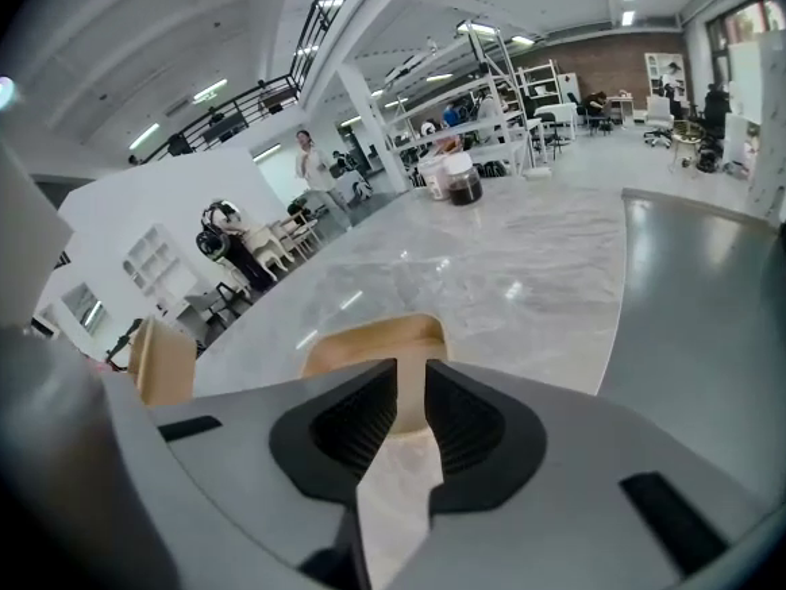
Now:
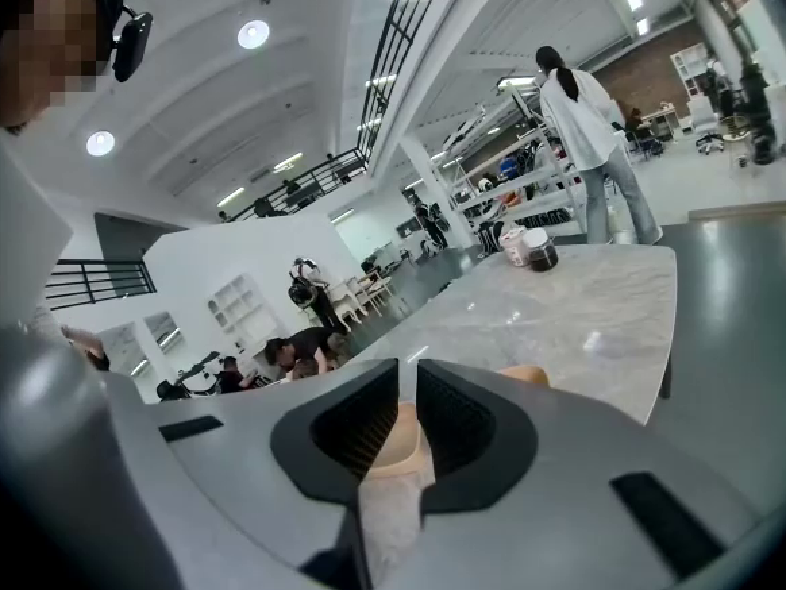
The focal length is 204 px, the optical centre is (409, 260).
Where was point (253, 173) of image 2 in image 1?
[169, 106]
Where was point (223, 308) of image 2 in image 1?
[139, 267]
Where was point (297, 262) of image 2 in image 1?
[211, 207]
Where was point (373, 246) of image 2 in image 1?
[302, 187]
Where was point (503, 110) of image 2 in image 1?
[455, 49]
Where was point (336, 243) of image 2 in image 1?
[259, 184]
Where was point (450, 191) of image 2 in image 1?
[387, 129]
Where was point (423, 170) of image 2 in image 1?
[361, 105]
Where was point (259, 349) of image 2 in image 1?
[182, 308]
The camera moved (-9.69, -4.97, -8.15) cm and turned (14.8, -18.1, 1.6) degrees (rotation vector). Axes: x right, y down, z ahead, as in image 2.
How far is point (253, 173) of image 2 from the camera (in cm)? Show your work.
Match in image 1: (169, 106)
Lens distortion: too large to triangulate
Depth ≈ 497.3 cm
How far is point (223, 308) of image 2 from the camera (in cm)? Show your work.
Match in image 1: (139, 267)
Lens distortion: too large to triangulate
Depth ≈ 274.0 cm
